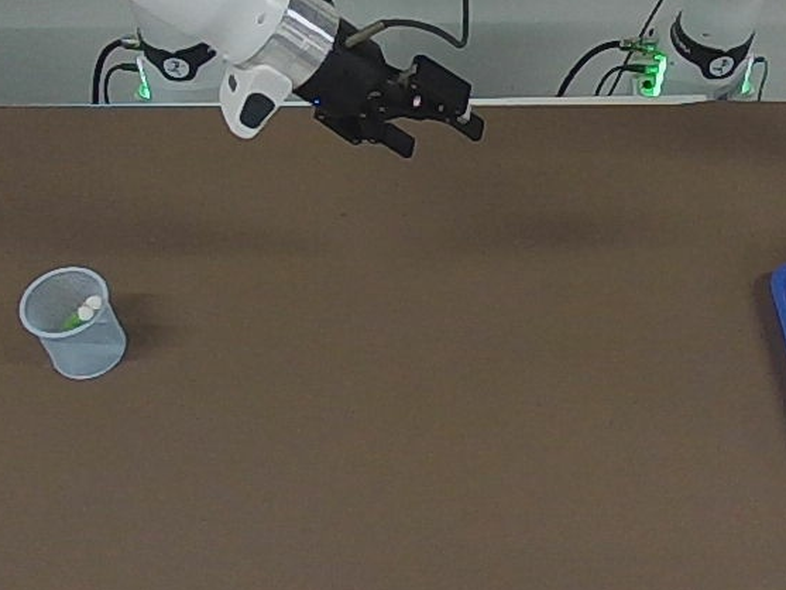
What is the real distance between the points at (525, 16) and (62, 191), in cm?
112.2
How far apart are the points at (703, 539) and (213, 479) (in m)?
0.51
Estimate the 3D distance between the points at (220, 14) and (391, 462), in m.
0.50
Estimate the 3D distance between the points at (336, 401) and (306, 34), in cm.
44.6
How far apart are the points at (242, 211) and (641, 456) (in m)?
0.58
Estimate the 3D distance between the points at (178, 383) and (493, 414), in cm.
35.6
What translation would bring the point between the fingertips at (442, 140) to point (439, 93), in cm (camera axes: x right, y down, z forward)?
-0.1, -2.4, -10.0
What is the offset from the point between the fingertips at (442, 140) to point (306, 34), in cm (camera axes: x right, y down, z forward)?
-10.1, -5.7, -16.1
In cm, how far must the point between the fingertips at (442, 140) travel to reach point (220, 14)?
26.0
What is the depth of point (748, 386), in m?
0.99
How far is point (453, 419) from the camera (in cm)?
95.9
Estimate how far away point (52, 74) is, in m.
1.96
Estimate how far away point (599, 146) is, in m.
1.21
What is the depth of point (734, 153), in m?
1.19
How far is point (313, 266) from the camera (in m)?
1.07
